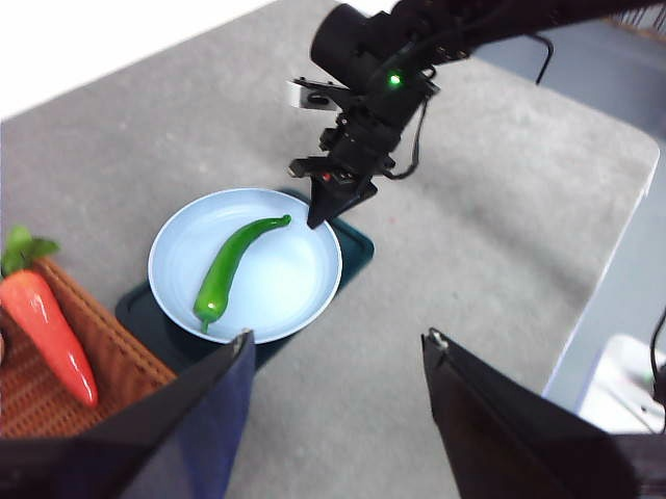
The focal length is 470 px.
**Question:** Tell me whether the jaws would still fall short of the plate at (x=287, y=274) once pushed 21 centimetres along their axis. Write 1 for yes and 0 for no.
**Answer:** 1

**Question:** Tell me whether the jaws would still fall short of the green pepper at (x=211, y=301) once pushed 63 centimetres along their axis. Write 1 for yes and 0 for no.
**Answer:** 0

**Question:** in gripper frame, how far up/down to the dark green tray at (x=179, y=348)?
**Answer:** down: 19 centimetres

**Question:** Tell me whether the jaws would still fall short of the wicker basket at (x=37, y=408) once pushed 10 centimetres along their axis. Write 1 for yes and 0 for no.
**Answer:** 1

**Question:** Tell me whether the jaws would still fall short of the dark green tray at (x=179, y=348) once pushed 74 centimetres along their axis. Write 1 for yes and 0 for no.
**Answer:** 0

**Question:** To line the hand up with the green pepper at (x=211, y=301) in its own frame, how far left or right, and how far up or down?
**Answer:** left: 13 centimetres, then down: 14 centimetres

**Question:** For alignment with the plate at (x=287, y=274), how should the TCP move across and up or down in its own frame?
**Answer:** left: 6 centimetres, then down: 15 centimetres

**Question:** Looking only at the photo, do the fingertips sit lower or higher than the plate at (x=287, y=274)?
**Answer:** lower

